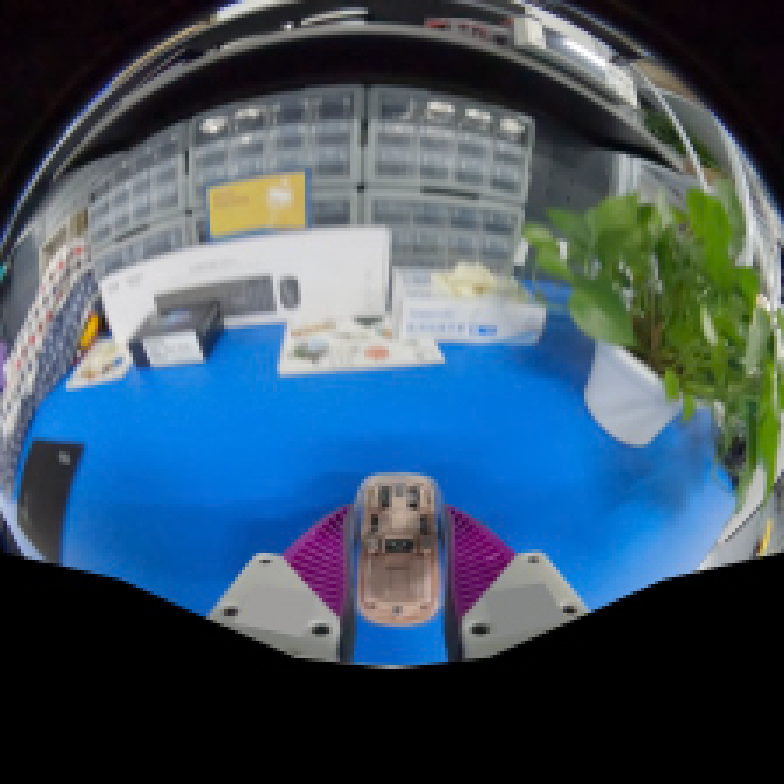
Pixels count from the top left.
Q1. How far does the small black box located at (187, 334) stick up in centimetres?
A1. 5.4 cm

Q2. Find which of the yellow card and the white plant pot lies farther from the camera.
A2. the yellow card

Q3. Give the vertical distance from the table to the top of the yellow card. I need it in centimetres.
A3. 22.6 cm

